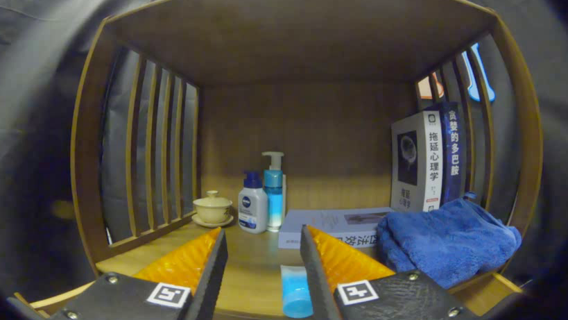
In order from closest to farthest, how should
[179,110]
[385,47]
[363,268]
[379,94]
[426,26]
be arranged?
[363,268]
[426,26]
[385,47]
[179,110]
[379,94]

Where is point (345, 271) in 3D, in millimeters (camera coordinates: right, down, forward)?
(30, 61, 94)

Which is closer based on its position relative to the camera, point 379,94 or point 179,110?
point 179,110

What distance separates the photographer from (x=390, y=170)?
1.682ft

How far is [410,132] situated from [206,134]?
470mm

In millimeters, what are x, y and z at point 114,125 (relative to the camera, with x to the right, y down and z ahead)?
(-552, -118, 587)

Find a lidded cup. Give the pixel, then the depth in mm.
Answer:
[212,207], 426 mm

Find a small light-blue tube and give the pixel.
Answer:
[295, 294]

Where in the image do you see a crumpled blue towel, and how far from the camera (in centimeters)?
(444, 242), 20.2 centimeters

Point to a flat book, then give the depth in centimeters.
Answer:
(333, 225), 39.1 centimeters

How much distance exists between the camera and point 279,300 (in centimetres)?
20.8

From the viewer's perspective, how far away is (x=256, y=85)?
1.776ft

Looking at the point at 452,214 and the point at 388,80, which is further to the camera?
the point at 388,80

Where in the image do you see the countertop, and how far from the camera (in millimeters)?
[247, 273], 269 millimeters

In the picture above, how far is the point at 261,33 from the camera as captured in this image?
1.011 feet

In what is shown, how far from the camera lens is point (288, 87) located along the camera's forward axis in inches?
21.09

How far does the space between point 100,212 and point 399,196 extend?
55.3 centimetres

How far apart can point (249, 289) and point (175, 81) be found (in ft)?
1.498

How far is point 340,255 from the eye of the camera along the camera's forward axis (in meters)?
0.110

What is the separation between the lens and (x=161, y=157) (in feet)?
1.339

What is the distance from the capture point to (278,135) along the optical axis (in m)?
0.534

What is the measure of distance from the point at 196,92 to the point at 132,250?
1.441 feet
